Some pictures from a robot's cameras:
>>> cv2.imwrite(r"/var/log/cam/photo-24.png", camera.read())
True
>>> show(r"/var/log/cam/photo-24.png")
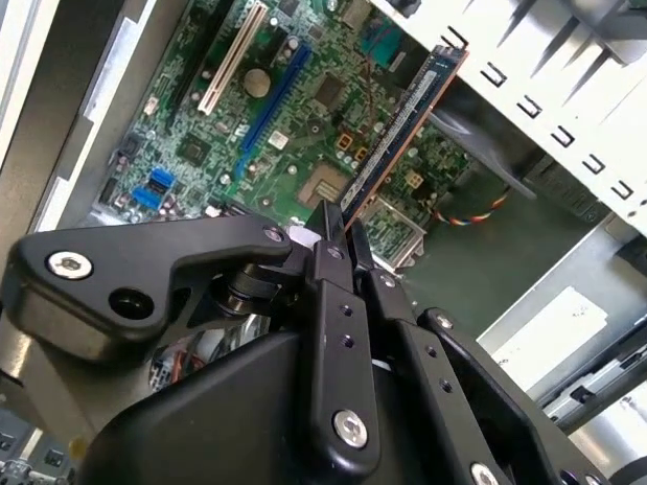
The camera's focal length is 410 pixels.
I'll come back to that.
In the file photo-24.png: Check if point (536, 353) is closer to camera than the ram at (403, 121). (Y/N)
N
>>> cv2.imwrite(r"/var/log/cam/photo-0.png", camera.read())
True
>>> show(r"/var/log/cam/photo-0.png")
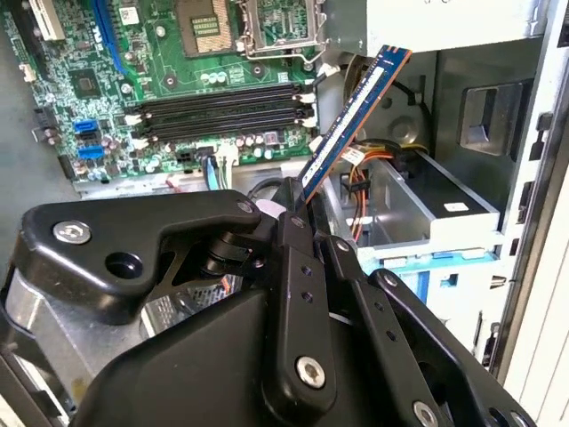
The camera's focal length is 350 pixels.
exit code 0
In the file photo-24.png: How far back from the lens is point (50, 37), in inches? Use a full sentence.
The distance between the lens and point (50, 37) is 6.2 inches.
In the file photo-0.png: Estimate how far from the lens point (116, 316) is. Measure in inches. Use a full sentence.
Relative to the camera, point (116, 316) sits at a depth of 2.6 inches.
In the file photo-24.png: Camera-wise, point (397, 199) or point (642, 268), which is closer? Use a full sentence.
When point (397, 199) and point (642, 268) are compared by distance to the camera, the closer is point (642, 268).
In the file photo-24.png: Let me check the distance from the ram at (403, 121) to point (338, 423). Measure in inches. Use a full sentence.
Measured point to point, the ram at (403, 121) and point (338, 423) are 4.1 inches apart.
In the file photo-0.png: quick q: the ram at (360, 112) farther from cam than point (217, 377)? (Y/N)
Y
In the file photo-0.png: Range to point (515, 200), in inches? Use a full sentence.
Relative to the camera, point (515, 200) sits at a depth of 7.8 inches.
